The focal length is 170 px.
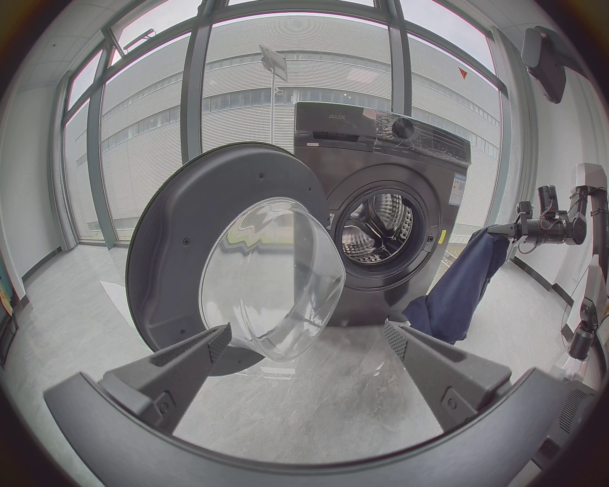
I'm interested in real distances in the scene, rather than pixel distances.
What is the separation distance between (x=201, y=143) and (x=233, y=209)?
1.254m

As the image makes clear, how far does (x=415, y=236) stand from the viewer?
52.1cm

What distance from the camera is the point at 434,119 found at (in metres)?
0.859

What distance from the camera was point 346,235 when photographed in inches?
31.75

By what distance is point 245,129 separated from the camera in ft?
3.194

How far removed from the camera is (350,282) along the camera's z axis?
1.903 feet

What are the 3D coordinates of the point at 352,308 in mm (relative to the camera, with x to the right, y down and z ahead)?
(199, 266, 636)

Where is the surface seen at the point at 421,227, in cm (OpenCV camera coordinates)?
(39.1, -5.3, 48.3)

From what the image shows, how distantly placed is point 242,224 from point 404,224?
0.587m

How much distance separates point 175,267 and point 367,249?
2.706ft

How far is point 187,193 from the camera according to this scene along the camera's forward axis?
0.140m

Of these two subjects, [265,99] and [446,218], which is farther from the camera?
[265,99]

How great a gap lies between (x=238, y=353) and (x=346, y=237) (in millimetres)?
687

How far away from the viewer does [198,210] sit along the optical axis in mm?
155

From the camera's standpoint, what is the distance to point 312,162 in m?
0.408

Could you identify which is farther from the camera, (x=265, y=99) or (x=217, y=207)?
(x=265, y=99)

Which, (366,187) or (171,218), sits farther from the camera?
(366,187)
